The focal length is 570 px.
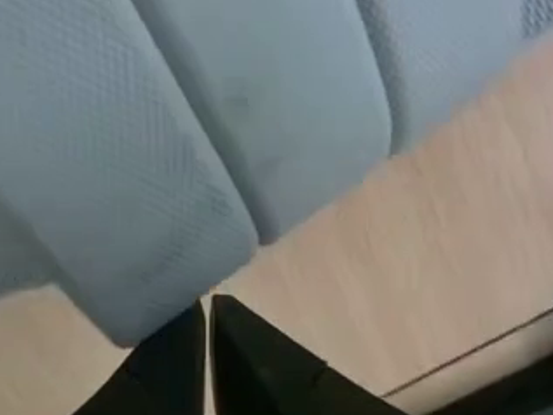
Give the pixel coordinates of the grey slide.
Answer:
[152, 283]

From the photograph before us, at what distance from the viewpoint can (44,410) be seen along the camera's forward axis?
7.95 inches

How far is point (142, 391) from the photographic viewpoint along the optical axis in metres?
0.07

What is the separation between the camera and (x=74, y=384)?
20.1 centimetres

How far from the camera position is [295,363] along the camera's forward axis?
7.7cm

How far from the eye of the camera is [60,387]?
0.20m

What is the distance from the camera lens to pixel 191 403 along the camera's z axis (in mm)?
64

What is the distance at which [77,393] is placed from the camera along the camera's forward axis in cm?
20.3

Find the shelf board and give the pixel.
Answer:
(395, 260)
